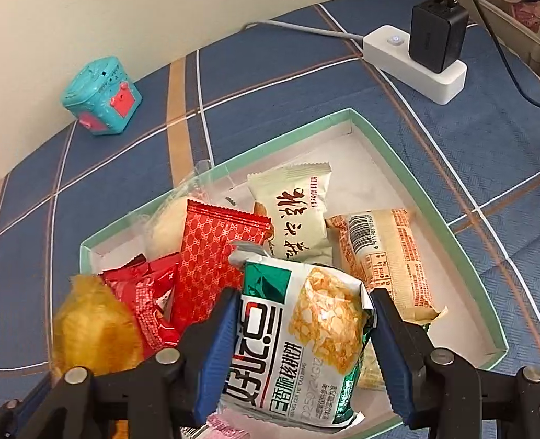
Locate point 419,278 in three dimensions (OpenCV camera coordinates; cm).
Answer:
(8.4, 3.4, 16.7)

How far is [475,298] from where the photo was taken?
0.178 m

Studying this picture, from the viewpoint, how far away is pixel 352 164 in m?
0.269

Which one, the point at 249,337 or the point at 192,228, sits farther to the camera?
the point at 192,228

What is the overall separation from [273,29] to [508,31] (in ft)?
1.170

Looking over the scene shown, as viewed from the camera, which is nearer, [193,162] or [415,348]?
[415,348]

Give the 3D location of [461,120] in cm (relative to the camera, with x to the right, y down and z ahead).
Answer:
(18.3, -9.5, 26.0)

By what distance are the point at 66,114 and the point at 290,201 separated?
457 millimetres

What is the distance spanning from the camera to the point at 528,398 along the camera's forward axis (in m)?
0.050

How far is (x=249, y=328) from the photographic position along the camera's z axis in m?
0.108

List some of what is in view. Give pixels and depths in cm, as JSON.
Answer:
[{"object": "green-white snack bag", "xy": [300, 339], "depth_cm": 10.3}]

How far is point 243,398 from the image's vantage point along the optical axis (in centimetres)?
10.6

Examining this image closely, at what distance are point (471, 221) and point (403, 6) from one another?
35.4cm

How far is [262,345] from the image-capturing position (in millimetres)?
106

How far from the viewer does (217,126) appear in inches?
13.08

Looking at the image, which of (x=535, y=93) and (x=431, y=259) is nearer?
(x=431, y=259)

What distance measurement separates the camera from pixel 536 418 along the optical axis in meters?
0.044

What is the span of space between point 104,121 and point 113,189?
103mm
